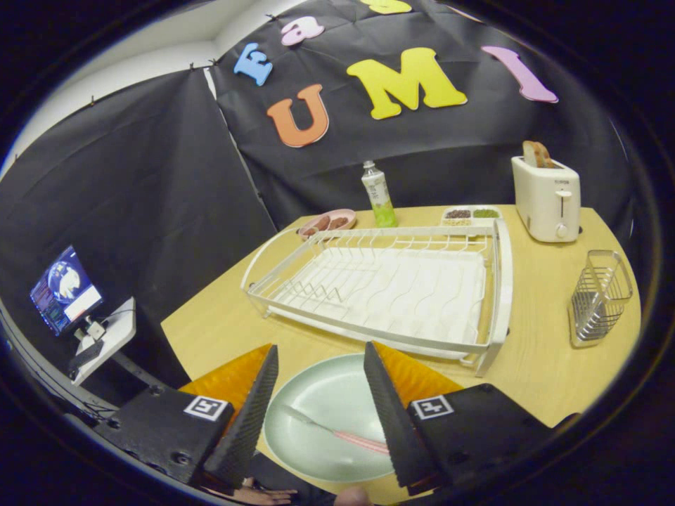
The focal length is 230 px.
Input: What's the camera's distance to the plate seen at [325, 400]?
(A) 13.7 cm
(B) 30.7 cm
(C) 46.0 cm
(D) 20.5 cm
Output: D
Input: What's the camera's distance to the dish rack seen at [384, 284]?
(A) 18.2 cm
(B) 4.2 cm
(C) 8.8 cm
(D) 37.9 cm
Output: D
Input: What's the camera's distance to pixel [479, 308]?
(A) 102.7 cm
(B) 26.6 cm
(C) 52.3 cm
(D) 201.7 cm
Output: B
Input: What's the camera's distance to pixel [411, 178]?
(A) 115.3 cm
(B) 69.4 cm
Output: B
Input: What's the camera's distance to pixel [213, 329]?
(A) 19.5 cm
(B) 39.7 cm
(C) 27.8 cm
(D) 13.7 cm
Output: B
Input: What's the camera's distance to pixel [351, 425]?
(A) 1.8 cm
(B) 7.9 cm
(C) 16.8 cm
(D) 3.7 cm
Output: C
